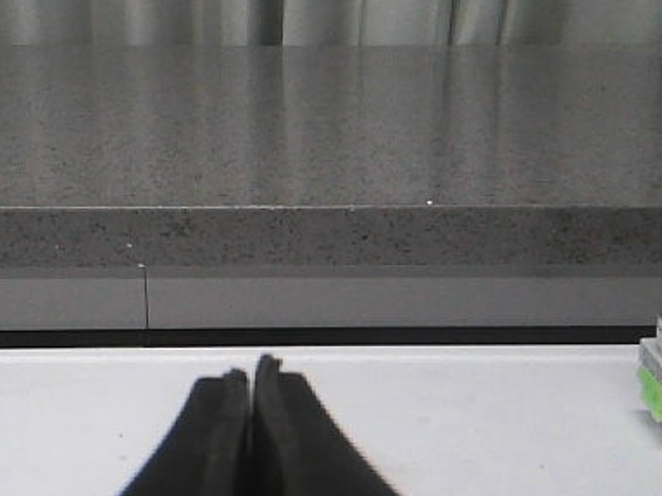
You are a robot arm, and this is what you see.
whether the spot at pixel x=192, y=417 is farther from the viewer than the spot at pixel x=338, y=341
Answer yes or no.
No.
